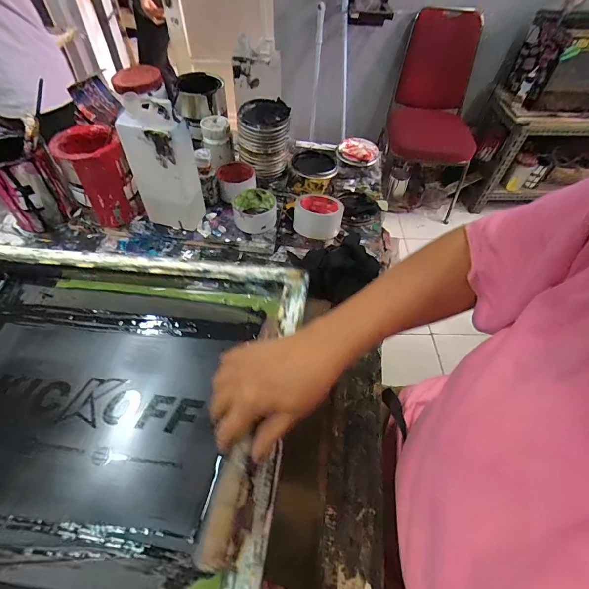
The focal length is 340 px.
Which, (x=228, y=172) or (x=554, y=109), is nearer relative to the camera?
(x=228, y=172)

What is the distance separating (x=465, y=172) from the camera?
6.536ft

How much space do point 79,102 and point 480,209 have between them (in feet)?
6.815

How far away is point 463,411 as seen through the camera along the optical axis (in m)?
0.275

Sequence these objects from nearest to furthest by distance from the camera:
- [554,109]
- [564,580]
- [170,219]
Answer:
1. [564,580]
2. [170,219]
3. [554,109]

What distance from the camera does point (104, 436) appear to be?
0.416 meters

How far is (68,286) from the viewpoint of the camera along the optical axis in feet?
1.846

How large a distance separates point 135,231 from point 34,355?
0.907 feet

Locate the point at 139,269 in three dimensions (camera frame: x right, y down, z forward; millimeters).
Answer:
(-242, -40, 537)

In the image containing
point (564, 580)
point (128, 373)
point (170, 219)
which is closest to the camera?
point (564, 580)

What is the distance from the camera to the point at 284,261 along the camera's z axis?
0.652m

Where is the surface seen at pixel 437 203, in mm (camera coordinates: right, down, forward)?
(841, -538, 2028)

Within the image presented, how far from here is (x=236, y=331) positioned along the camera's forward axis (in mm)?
509

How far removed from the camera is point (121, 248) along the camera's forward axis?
649mm

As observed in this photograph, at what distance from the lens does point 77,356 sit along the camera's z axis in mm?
491

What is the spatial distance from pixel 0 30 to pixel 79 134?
69.3 cm

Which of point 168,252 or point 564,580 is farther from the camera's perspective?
point 168,252

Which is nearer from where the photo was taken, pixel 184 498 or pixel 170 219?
pixel 184 498

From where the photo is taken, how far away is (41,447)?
0.410m

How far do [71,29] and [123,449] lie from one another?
202.7cm

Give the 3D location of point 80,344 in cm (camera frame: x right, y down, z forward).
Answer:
(-31.2, 7.3, 50.2)

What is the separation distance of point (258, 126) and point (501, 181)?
5.891ft

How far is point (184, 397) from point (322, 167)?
61.2 cm
